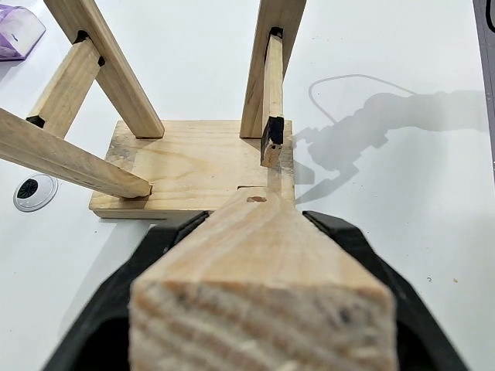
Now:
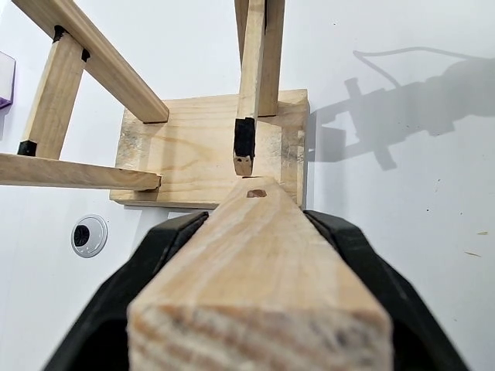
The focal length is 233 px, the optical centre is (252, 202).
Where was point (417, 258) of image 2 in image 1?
hidden
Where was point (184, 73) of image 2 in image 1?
[189, 87]
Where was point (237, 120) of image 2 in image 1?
moved
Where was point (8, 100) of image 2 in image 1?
[22, 56]
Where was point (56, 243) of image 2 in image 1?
out of view
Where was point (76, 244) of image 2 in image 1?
[19, 196]
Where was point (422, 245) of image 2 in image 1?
hidden
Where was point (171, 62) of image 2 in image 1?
[181, 76]
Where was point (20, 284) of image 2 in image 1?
out of view
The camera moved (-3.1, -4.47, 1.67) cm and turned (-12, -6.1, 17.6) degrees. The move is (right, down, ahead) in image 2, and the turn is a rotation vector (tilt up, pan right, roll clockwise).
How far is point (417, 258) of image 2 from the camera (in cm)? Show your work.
Same point in image 1: hidden, so can't triangulate
Estimated depth ≈ 22.7 cm
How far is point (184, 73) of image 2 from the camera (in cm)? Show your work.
Same point in image 1: (189, 87)
Lens distortion: small
Corrected for the turn = (189, 87) rotated by (12, 6.1, -17.6) degrees = (166, 49)
Shift in y = 49 - 73 = -24 px
Pixels from centre = 49 - 202 = -153 px
Depth = (focal length × move down - pixels from centre × move ahead) / shift = (233 × (-4.47) - (-153) × 1.67) / (-24) = (-1041.51 - (-255.51)) / (-24) = -786 / (-24) = 32.8 cm
